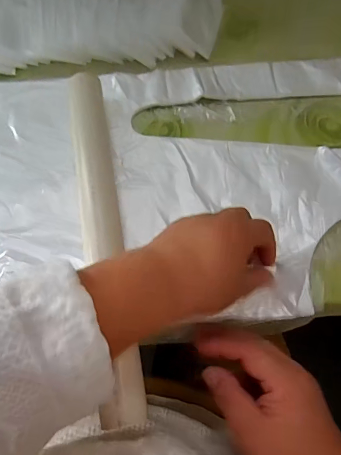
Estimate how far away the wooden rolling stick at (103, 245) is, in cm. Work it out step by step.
Edges: (90, 73), (125, 427)
Physical size ≈ 35.1 cm
Apparent size = √((125 − 90)² + (427 − 73)²) = 356 px
Focal length ≈ 380 px
Depth = focal length × physical size ÷ apparent size = 380 × 35.1 ÷ 356 = 37.5 cm
